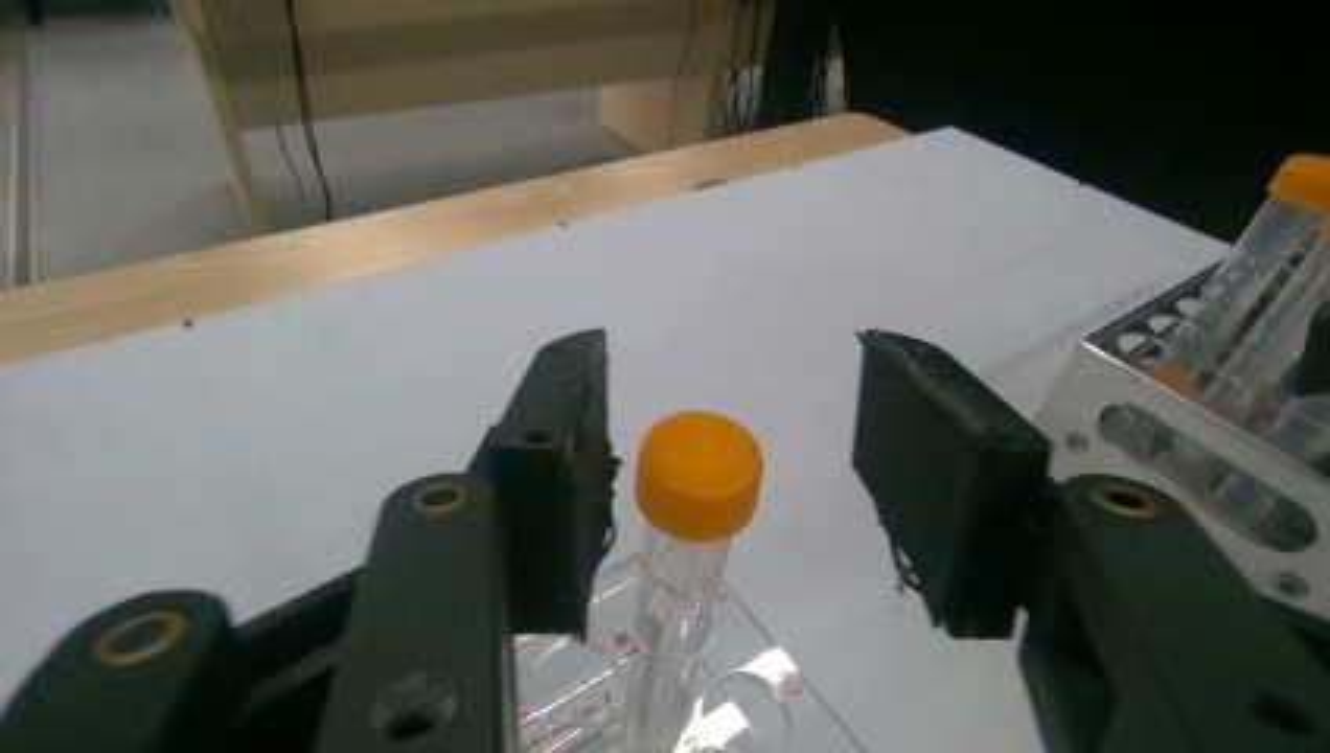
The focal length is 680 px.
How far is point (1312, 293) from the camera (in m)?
0.223
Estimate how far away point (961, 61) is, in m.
1.213
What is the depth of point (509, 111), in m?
2.402
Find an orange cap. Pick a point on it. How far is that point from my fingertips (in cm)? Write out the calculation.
Where the fingertips would meet: pixel (724, 388), depth ≈ 11.2 cm
Orange cap: pixel (701, 462), depth ≈ 11.2 cm
Ahead = object depth − fingertip depth = 11.2 − 11.2 = 0.0 cm
Right of the fingertips ≈ -0.4 cm
Down from the fingertips ≈ 1.2 cm
Straight-line distance = √(ahead² + right² + down²) = √(0.0² + (-0.4)² + 1.2²) = 1.3 cm
